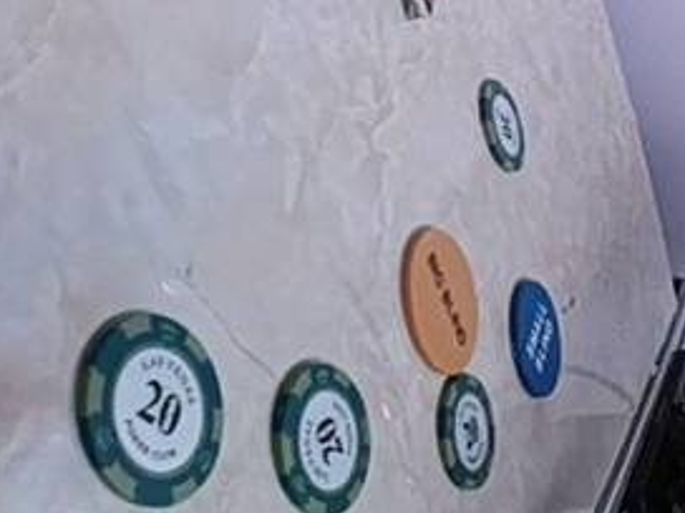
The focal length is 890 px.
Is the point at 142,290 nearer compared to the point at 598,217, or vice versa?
the point at 142,290

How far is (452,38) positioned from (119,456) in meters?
0.236

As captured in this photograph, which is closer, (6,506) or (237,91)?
(6,506)

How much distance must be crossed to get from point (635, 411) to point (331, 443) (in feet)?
1.059

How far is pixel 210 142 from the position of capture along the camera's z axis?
211 mm

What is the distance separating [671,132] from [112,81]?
56.9cm

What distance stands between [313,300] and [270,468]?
1.92 inches

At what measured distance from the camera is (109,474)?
6.44 inches

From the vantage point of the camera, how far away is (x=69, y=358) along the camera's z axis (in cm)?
16.4

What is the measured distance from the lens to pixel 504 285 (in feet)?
1.146

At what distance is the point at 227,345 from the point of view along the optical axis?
20.4 centimetres

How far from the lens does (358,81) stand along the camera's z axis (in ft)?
0.907

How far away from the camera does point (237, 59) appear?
22.6cm

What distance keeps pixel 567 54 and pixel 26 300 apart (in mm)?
401

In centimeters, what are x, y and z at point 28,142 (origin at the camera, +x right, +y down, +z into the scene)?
(-6.0, -2.3, 16.4)

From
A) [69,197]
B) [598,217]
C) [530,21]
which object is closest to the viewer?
[69,197]

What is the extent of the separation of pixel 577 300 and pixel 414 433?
7.39 inches

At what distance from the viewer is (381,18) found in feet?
0.980

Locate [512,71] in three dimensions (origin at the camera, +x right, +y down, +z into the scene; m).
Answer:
(0.078, -0.086, 0.401)

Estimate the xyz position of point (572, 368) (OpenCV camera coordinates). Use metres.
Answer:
(0.108, 0.051, 0.405)

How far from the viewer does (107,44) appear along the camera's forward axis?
0.186 meters

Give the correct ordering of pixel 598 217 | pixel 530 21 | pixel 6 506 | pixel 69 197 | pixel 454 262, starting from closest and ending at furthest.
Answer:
pixel 6 506
pixel 69 197
pixel 454 262
pixel 530 21
pixel 598 217

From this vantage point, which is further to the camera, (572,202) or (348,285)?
(572,202)
